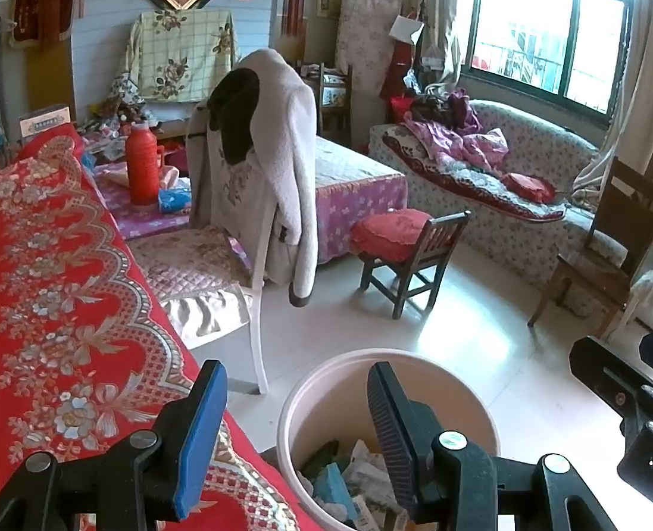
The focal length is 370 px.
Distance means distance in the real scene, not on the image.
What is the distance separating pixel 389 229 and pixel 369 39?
8.017 feet

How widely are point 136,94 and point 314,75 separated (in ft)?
5.17

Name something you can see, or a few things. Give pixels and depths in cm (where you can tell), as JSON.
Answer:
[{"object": "white coat", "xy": [265, 180]}, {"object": "red-cushioned stool", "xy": [402, 246], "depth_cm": 144.4}, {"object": "beige plastic bucket", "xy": [301, 406], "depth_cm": 41.9}]

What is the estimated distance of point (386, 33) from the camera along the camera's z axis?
2887 mm

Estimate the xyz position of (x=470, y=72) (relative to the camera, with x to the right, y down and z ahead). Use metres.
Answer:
(1.411, -1.850, 2.988)

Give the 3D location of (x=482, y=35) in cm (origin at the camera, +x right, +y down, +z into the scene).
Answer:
(155.0, -222.9, 281.3)

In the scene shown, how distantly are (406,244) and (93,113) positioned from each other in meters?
2.44

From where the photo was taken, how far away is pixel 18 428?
0.795ft

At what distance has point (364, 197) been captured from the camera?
5.973 ft

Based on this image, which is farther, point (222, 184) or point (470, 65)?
point (470, 65)

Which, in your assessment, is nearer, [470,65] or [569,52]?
[569,52]

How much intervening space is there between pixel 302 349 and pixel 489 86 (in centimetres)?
295.7

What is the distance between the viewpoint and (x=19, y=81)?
164.3cm

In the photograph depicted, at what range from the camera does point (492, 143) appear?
2.38 m

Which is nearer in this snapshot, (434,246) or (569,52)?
(434,246)

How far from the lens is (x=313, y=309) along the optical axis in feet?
5.25

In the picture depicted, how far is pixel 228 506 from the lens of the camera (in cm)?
24.1

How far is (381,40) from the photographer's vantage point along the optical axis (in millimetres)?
2936
